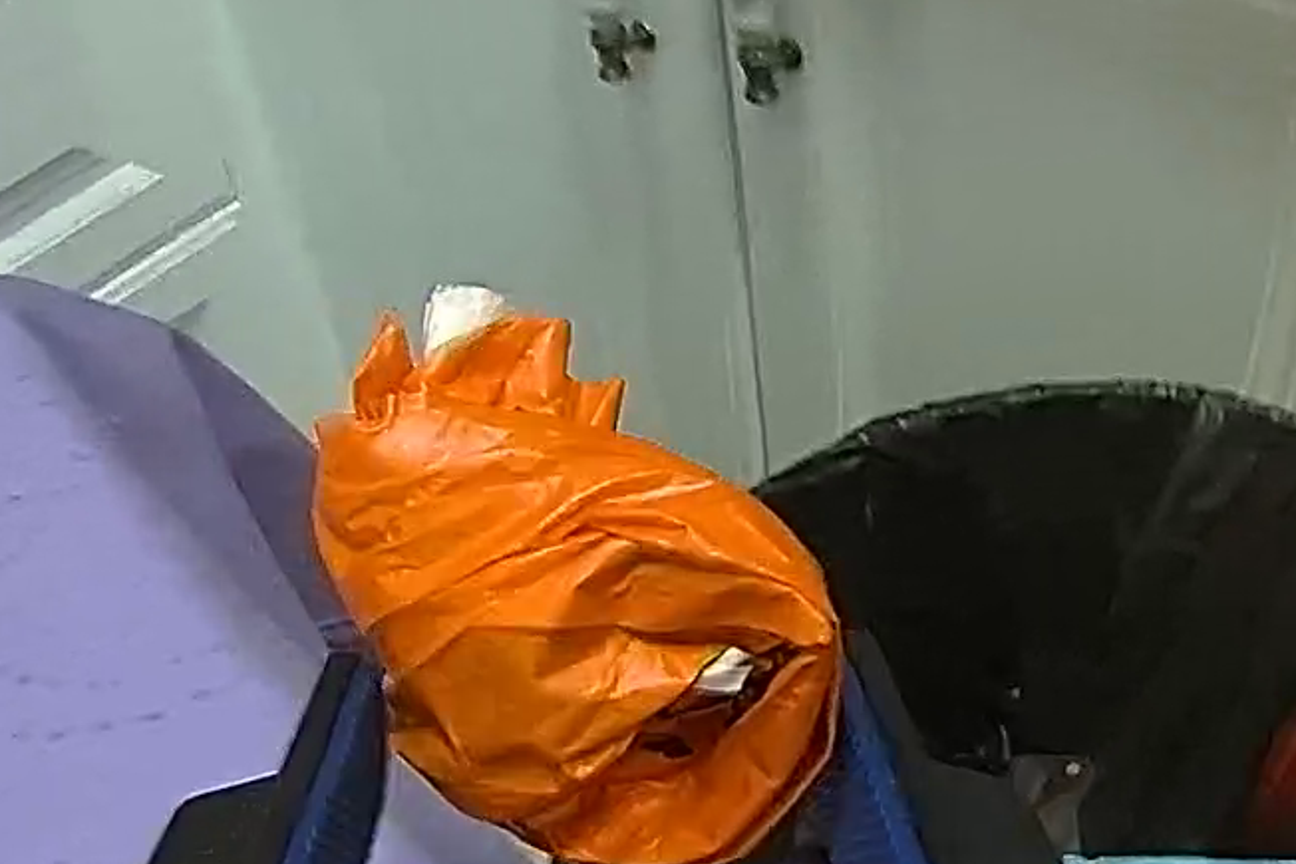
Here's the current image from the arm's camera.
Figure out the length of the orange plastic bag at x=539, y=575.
I make the orange plastic bag at x=539, y=575 about 54 millimeters.
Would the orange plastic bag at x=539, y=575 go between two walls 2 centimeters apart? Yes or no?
No.
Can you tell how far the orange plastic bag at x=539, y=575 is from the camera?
Roughly 102 millimeters.
